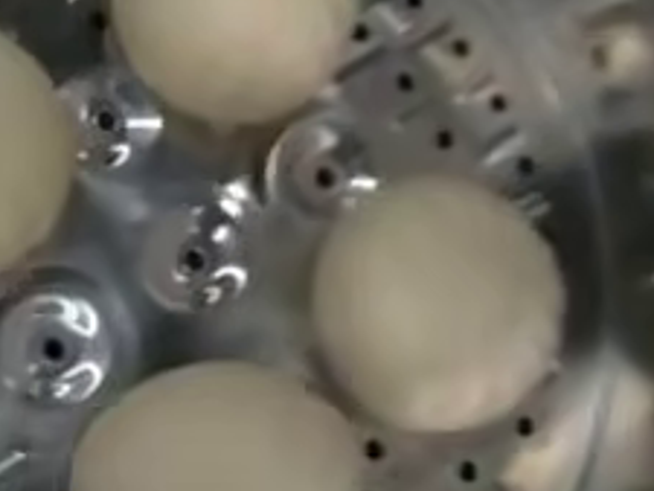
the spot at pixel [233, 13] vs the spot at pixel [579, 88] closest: the spot at pixel [233, 13]
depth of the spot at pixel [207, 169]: 29.6cm
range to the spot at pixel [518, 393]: 27.7cm
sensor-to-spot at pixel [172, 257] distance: 28.7cm
